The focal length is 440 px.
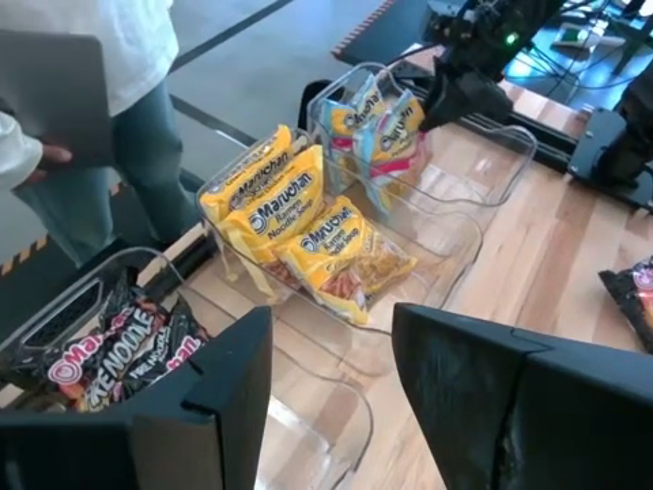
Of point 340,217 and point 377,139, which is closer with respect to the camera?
point 340,217

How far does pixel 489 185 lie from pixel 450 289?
213 millimetres

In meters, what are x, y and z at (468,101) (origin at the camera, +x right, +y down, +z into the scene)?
(0.149, -0.151, 0.478)

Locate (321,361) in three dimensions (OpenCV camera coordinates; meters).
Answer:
(-0.005, 0.120, 0.454)

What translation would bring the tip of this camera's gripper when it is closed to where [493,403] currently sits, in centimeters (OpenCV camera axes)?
(2.3, 0.3, -4.4)

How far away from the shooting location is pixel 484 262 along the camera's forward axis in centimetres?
57.3

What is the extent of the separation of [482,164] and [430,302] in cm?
28.9

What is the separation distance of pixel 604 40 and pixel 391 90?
2990mm

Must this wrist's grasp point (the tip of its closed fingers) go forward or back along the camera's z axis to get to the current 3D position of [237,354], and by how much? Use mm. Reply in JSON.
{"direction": "back", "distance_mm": 35}

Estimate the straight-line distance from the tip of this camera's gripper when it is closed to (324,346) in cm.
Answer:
36.6

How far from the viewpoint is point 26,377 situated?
317 millimetres

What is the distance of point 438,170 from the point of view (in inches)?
26.60

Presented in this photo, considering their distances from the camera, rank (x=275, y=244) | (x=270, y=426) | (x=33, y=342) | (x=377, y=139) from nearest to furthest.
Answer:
(x=33, y=342)
(x=270, y=426)
(x=275, y=244)
(x=377, y=139)

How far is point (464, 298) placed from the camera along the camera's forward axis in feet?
1.745

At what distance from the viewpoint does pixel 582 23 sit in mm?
2937

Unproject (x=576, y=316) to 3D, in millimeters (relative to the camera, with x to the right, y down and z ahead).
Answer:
(293, 84, 540)

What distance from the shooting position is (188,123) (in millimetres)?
1998

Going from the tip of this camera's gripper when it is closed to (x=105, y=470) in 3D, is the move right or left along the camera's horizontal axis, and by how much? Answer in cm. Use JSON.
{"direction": "left", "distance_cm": 1.9}

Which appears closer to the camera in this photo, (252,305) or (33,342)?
(33,342)

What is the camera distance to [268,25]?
2.719m

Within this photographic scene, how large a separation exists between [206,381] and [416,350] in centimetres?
4.5

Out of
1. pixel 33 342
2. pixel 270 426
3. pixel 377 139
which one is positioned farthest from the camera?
pixel 377 139

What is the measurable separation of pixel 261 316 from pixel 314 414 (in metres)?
0.355

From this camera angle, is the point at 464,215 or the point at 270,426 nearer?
the point at 270,426

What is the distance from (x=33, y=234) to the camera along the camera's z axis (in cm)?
147.2

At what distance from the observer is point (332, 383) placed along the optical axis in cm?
44.1

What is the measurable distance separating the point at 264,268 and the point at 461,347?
15.02 inches
